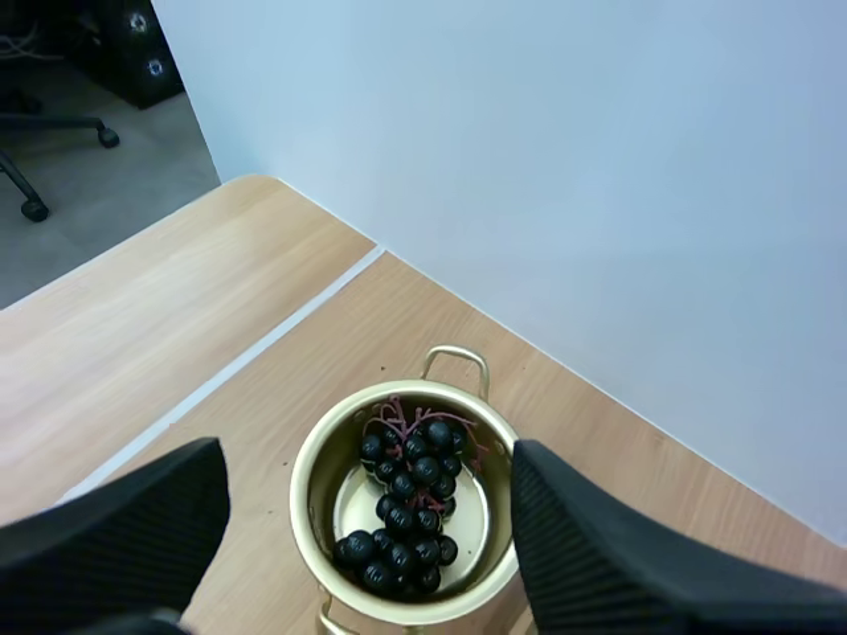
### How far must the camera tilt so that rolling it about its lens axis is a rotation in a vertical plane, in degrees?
53 degrees

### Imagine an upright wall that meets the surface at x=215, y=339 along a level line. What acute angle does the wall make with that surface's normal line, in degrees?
0 degrees

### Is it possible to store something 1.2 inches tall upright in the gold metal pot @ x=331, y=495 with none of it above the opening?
Yes

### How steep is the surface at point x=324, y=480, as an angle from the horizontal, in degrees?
77 degrees

